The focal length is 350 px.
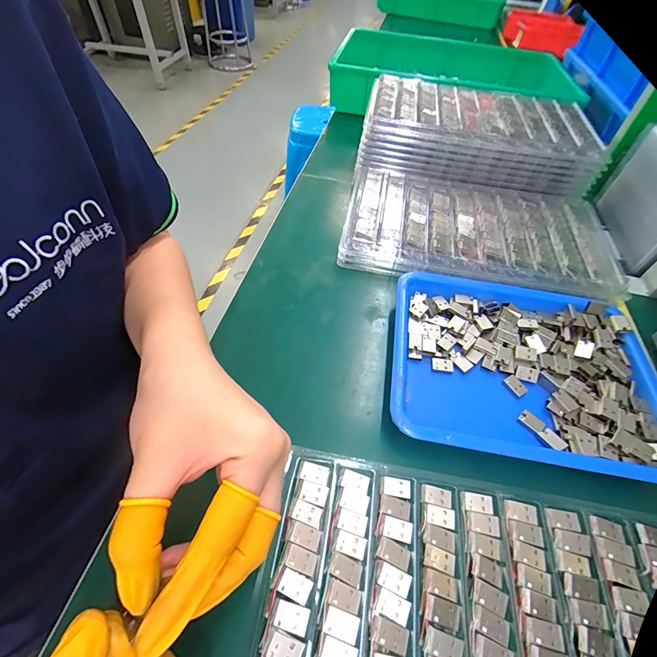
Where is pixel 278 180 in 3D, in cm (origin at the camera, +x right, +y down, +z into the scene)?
(-27.7, -81.8, 193.8)

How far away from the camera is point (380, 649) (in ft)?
0.612

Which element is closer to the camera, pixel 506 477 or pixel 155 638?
pixel 155 638

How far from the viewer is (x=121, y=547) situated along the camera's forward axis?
0.456 ft

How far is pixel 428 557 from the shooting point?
0.214 meters

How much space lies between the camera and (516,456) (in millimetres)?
241

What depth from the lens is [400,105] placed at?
0.482 metres

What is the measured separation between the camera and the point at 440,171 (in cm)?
47.0

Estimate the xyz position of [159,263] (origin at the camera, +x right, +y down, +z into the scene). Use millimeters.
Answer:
(-136, -52, 284)

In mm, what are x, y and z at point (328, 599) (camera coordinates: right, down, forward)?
(0, 153, 198)

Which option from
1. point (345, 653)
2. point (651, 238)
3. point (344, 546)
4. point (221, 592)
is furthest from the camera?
point (651, 238)

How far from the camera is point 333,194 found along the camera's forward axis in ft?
1.575

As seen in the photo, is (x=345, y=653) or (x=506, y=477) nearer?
(x=345, y=653)

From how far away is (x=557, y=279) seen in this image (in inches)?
14.17

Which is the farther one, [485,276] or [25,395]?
[485,276]

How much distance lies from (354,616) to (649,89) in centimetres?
65.7

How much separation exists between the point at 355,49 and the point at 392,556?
3.146 feet

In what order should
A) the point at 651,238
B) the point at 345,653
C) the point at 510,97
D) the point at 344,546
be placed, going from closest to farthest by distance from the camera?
the point at 345,653 < the point at 344,546 < the point at 651,238 < the point at 510,97

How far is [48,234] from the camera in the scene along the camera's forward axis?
18.5 cm

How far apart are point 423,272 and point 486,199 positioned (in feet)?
0.580

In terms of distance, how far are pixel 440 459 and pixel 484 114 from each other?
0.472 meters

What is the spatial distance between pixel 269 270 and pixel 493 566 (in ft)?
1.029

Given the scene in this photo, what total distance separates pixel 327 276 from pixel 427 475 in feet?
0.723
